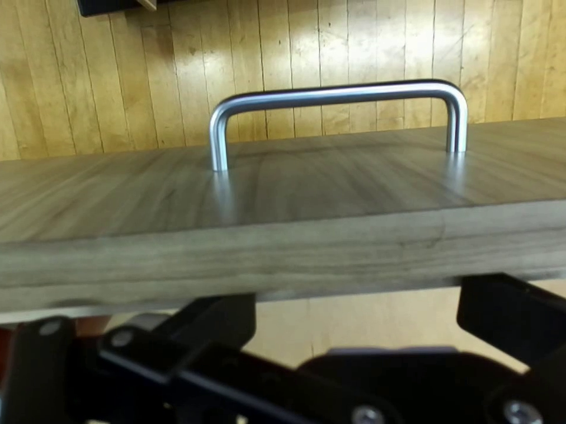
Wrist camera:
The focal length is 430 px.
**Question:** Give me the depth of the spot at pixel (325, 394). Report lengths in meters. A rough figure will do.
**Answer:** 0.08 meters or so.

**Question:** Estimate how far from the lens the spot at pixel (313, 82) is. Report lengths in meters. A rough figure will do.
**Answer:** It's roughly 0.84 meters from the lens.

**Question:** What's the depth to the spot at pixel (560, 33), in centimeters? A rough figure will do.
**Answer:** Roughly 86 centimeters from the viewpoint.

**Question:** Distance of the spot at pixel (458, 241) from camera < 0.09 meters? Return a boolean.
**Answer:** False

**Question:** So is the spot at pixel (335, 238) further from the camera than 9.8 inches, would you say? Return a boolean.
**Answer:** False

